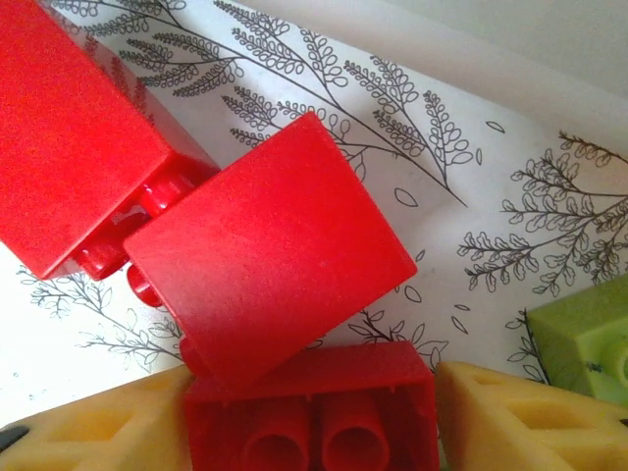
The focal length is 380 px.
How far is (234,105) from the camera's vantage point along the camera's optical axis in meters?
0.091

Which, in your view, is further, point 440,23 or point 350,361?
point 350,361

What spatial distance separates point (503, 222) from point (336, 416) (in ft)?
0.196

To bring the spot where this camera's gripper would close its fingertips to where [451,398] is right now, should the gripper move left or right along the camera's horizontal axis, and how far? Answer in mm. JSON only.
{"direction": "right", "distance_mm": 28}

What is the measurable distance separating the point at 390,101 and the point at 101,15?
0.071 m

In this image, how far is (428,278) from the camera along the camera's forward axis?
94 millimetres

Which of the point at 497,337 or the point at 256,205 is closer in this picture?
the point at 256,205

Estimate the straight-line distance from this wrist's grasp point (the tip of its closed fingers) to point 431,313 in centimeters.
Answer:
3.2

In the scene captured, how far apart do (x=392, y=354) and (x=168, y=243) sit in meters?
0.053

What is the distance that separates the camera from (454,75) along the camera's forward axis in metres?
0.063

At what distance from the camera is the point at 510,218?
0.093 meters

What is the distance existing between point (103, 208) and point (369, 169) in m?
0.057

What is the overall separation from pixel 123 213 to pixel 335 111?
0.171 ft

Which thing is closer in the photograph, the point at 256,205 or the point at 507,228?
the point at 256,205

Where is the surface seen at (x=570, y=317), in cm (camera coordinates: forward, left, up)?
(8.4, -5.6, -1.8)

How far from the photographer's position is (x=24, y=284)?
95 millimetres

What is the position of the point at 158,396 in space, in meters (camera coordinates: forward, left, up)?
(0.073, 0.031, -0.031)

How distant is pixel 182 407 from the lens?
7.7 centimetres

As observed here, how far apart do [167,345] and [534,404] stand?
0.082m

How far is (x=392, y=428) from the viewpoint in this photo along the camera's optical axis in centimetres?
8.1

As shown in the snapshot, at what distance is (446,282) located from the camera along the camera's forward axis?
0.308 feet

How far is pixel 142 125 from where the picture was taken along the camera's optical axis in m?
0.062

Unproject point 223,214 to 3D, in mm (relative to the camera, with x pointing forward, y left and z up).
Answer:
(62, 15, 3)

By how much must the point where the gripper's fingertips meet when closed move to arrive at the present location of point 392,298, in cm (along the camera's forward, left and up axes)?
(0.1, -1.7, 2.0)
